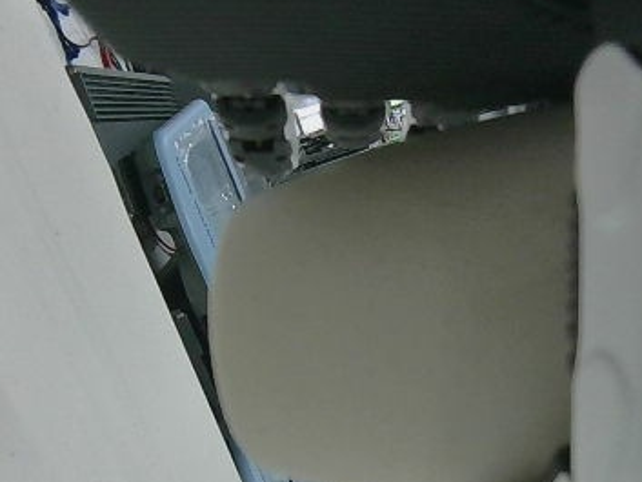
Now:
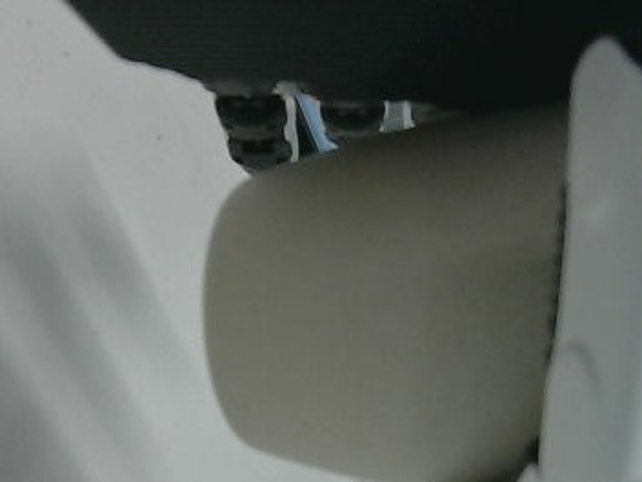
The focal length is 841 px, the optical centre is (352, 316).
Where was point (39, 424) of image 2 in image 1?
out of view
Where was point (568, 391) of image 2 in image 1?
moved
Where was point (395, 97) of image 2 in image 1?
on the gripper
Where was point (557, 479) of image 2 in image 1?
moved
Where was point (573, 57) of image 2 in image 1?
on the gripper
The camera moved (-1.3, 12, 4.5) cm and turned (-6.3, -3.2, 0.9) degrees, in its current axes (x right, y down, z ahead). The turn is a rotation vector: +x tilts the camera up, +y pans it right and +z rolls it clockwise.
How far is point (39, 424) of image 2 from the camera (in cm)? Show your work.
Match in image 1: out of view, so can't triangulate
Depth by eye ≈ 23.7 cm
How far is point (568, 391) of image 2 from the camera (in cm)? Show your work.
Match in image 1: it moved, so can't triangulate
Depth by eye ≈ 8.3 cm
